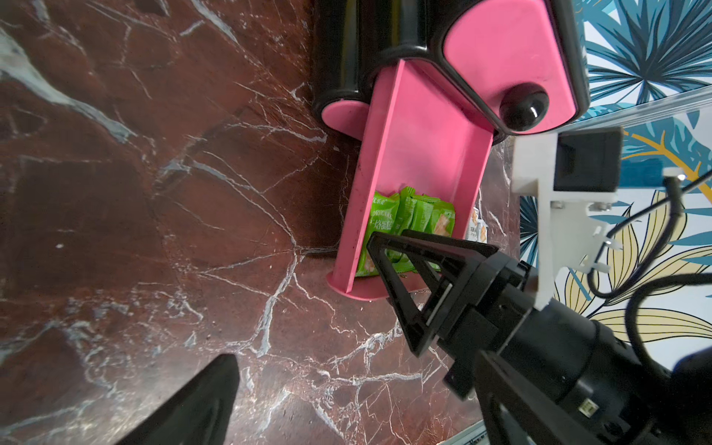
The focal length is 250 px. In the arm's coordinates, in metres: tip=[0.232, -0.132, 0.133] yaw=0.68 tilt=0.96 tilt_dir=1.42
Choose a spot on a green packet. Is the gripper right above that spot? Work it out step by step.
Green packet: pixel (384, 206)
Spot straight below the gripper: (232, 311)
Offset right in the picture: about 0.093 m
Offset up in the picture: about 0.075 m
Picture right, in the arm's axes = (cos(yaw), sin(yaw)) = (cos(0.68), sin(0.68)) = (0.778, 0.629)
Picture up, in the arm's axes = (-sin(yaw), cos(yaw)) = (-0.629, 0.778)
Move = offset right * picture right + offset up * picture up = 0.093 * (0.778, 0.629) + 0.075 * (-0.629, 0.778) = (0.025, 0.117) m
New position = tip + move = (0.232, -0.132) + (0.025, 0.117) = (0.257, -0.015) m
Distance to move = sqrt(0.025^2 + 0.117^2) = 0.120 m
Lined up (within 0.02 m)? 0.120 >= 0.02, so no
